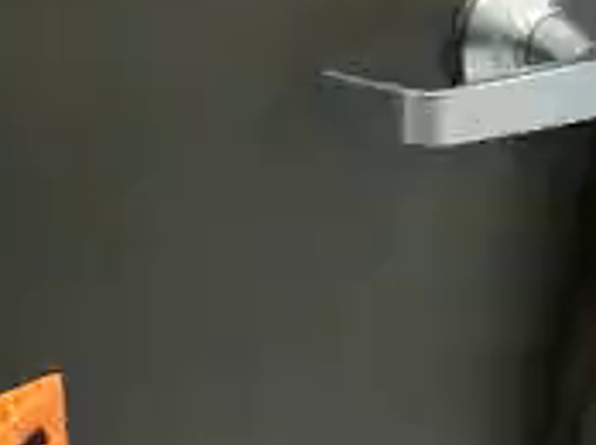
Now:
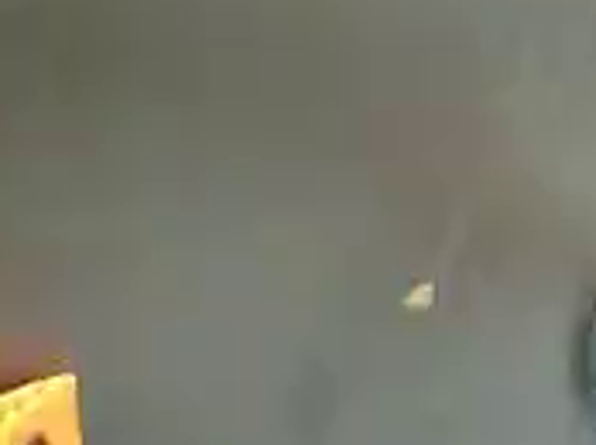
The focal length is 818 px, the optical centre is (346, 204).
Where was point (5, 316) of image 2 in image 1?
out of view
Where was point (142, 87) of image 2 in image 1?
out of view
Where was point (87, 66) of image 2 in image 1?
out of view
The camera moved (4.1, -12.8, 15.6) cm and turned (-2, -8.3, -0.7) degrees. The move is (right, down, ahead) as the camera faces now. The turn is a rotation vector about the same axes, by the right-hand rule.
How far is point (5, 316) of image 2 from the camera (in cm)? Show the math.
Match in image 1: out of view, so can't triangulate
Depth ~ 15.0 cm
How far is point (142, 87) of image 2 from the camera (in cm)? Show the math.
Match in image 1: out of view, so can't triangulate
Depth ~ 14.0 cm
